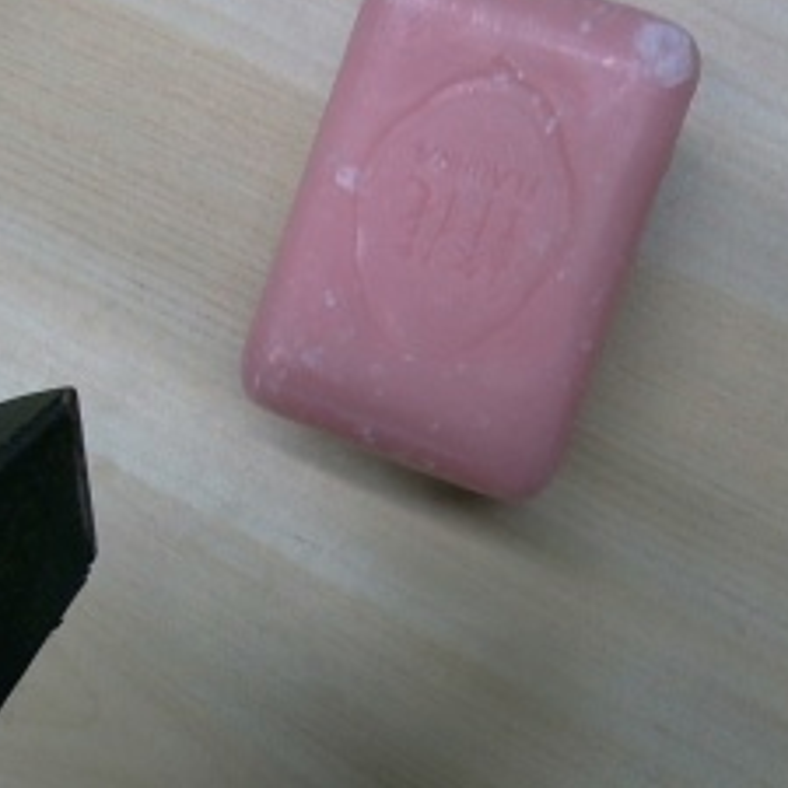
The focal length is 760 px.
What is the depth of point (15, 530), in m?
0.07
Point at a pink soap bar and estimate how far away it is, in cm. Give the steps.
Pixel: (513, 92)
Opposite edges: (310, 166), (625, 274)
Size in the image = √((625 - 310)² + (274 - 166)²) = 333 px
Actual size ≈ 5.0 cm
Depth = focal length · actual size / size in the image = 760 · 5.0 / 333 = 11.4 cm
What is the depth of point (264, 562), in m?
0.15
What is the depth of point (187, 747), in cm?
15.3
